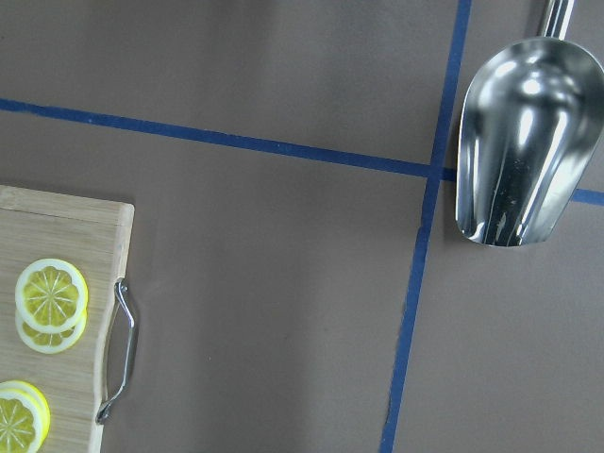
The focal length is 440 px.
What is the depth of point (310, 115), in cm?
35.3
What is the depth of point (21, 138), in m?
0.37
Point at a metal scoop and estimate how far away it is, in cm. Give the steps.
Location: (533, 104)
Endpoints: (524, 243), (537, 37)
Size in pixels = √((537 − 524)² + (243 − 37)²) = 206 px
Real size ≈ 14.4 cm
Depth = focal length × real size / size in pixels = 440 × 14.4 / 206 = 30.8 cm
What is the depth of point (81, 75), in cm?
36.8
